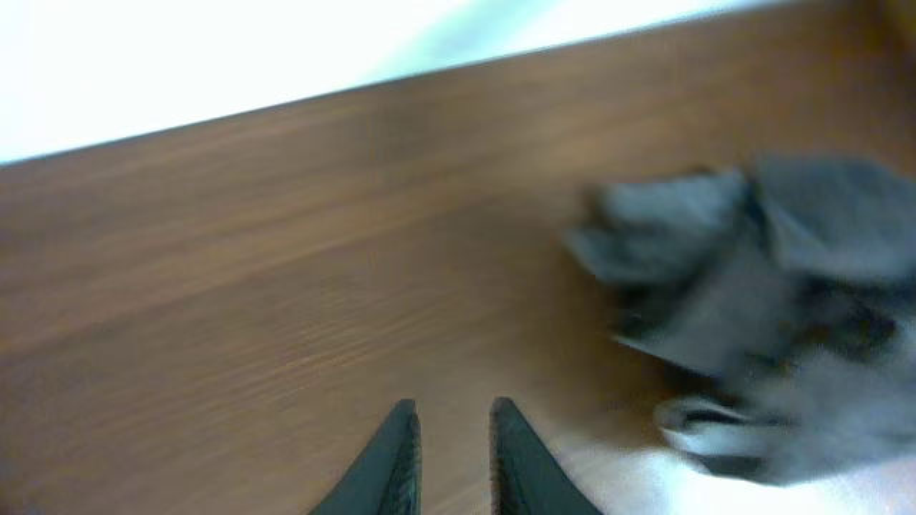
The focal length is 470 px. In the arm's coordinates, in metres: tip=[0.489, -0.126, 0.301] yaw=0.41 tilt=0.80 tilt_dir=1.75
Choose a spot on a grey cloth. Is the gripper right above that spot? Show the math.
Grey cloth: pixel (787, 322)
Where the gripper would land: (371, 412)
Offset right in the image: about 0.341 m
Offset up in the image: about 0.074 m
Image right, in the arm's axes = (cos(yaw), sin(yaw)) = (cos(0.41), sin(0.41)) = (0.917, 0.399)
Image up, in the arm's axes = (-sin(yaw), cos(yaw)) = (-0.399, 0.917)
Move = offset right * image right + offset up * image up = 0.341 * (0.917, 0.399) + 0.074 * (-0.399, 0.917) = (0.283, 0.204) m
New position = tip + move = (0.489, -0.126) + (0.283, 0.204) = (0.772, 0.078) m
Distance to move = sqrt(0.283^2 + 0.204^2) = 0.349 m
Lined up (within 0.02 m)? 0.349 >= 0.02, so no
